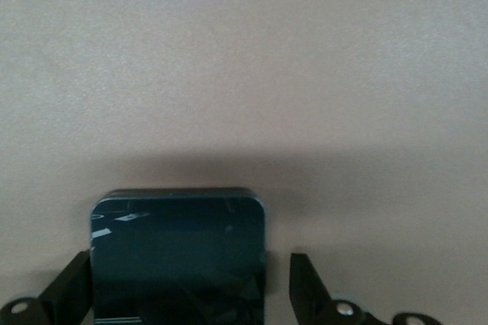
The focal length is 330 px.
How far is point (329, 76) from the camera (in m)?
0.154
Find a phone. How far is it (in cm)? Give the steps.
Location: (178, 253)
Endpoints: (92, 266), (264, 266)
Size in pixels = 264 - 92 = 172 px
Actual size ≈ 7.0 cm
Distance = focal length × actual size / size in pixels = 330 × 7.0 / 172 = 13.4 cm
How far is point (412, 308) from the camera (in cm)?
16.3
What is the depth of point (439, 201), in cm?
16.1
